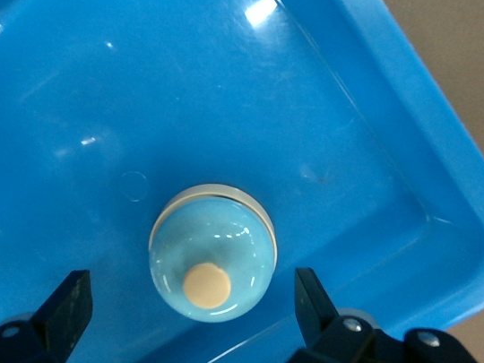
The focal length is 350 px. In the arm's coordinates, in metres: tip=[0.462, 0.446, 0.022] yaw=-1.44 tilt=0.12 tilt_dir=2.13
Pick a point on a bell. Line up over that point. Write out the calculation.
Bell: at (211, 253)
Spot straight below the gripper: (192, 275)
Offset right in the image ≈ 0.012 m
Offset up in the image ≈ 0.022 m
Image right, in the arm's axes = (cos(yaw), sin(yaw)) = (cos(-1.44), sin(-1.44)) = (0.130, -0.991)
Image up, in the arm's axes = (-sin(yaw), cos(yaw)) = (0.991, 0.130)
Move = offset right × image right + offset up × image up = 0.012 × (0.130, -0.991) + 0.022 × (0.991, 0.130) = (0.023, -0.009) m
Goal = tip + move = (0.462, 0.446) + (0.023, -0.009) = (0.485, 0.437) m
Distance to move = √(0.023² + (-0.009)²) = 0.025 m
Lined up before moving (within 0.02 m)? 0.025 ≥ 0.02, so no
